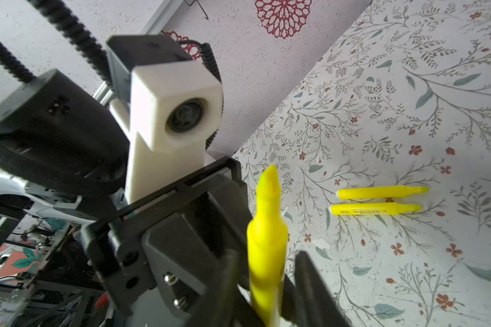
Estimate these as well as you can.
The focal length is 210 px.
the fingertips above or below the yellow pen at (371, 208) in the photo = below
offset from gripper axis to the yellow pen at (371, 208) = 14.9cm right, 11.7cm down
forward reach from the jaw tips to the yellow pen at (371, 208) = 16.5cm
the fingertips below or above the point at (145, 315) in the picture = above
